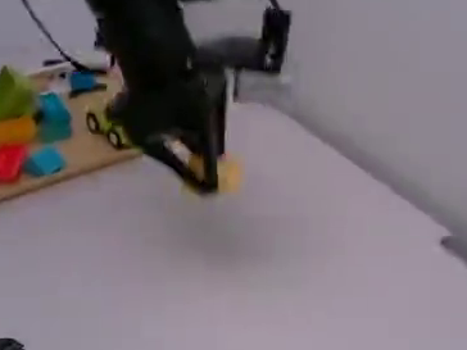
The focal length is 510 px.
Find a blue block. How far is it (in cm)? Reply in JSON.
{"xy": [44, 162], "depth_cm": 58.4}
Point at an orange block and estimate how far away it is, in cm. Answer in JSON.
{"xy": [16, 130], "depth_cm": 63.0}
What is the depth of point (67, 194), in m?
0.579
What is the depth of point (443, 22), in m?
0.546
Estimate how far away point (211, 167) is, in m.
0.400
